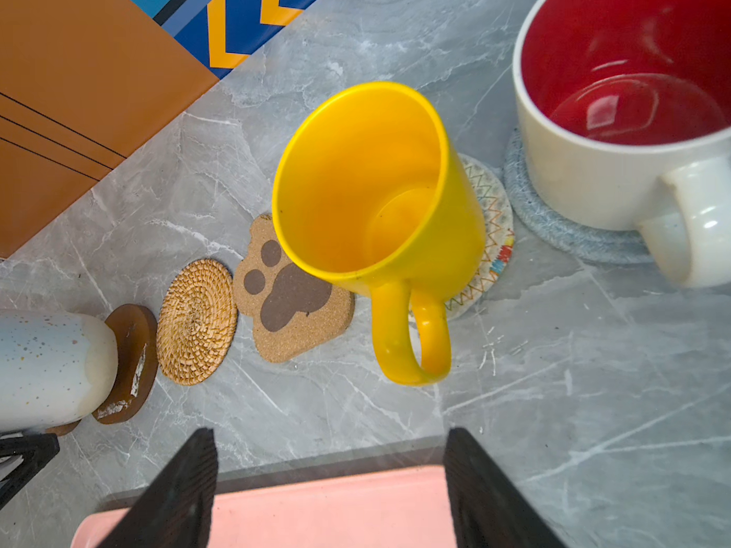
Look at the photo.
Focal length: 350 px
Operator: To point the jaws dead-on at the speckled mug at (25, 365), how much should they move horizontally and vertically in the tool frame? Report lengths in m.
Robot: 0.229 metres left; 0.106 metres down.
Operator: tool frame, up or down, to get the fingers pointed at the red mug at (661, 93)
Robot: Up.
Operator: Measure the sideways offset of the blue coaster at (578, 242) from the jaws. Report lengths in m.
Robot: 0.127 metres right.
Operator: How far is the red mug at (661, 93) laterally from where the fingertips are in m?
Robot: 0.157 metres right.
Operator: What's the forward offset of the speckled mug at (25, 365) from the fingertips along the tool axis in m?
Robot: 0.137 metres.
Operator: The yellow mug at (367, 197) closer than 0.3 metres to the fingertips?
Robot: Yes.
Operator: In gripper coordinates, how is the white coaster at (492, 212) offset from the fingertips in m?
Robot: 0.095 metres right; 0.010 metres up; 0.131 metres forward.
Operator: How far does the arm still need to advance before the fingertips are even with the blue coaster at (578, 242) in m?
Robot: 0.099 metres.
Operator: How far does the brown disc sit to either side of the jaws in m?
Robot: 0.195 metres left.
